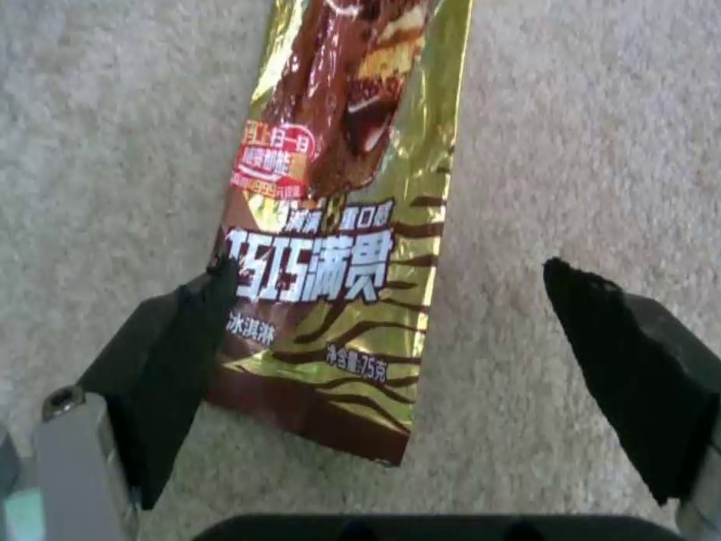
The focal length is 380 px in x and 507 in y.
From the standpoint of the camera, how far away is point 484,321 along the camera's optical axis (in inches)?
5.27

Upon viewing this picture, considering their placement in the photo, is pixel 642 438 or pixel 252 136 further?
pixel 252 136

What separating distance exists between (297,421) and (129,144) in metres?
0.09

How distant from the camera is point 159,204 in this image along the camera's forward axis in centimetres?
12.6

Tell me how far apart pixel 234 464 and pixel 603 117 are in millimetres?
175

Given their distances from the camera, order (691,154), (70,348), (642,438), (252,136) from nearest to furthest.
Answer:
1. (642,438)
2. (70,348)
3. (252,136)
4. (691,154)

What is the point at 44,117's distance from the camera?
11.9 centimetres

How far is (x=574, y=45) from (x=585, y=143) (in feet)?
0.11

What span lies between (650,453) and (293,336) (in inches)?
3.81

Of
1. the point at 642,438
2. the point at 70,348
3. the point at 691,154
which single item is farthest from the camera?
the point at 691,154

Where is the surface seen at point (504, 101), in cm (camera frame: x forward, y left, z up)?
(14.9, -5.7, 5.1)

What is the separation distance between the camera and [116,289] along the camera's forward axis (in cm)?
11.8

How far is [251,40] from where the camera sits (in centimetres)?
14.4

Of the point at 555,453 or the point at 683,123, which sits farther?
the point at 683,123

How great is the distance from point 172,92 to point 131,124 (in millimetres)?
16

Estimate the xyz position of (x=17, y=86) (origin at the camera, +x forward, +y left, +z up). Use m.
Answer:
(0.118, 0.109, 0.044)

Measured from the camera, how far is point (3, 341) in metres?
0.11

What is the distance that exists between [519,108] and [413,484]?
11.5 cm

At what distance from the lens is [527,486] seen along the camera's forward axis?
0.421 feet

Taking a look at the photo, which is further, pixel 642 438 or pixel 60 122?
pixel 60 122

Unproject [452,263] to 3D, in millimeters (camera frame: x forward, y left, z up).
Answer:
(134, -33, 2)

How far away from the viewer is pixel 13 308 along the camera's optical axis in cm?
10.9

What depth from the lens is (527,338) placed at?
13.6 centimetres
